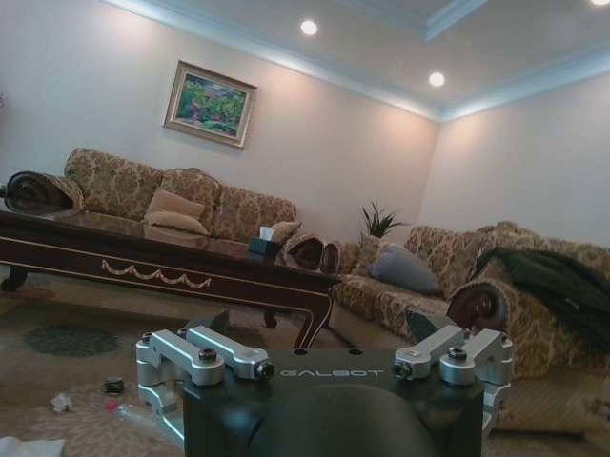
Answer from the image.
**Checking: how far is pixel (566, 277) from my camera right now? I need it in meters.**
approx. 1.529 m

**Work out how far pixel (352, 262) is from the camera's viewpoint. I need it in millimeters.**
approx. 2863 mm

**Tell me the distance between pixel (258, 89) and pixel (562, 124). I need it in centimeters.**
approx. 276.7 cm

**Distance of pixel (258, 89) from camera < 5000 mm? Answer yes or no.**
yes

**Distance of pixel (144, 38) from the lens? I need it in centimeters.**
approx. 352.1 cm

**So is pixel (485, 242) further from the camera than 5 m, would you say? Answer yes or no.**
no

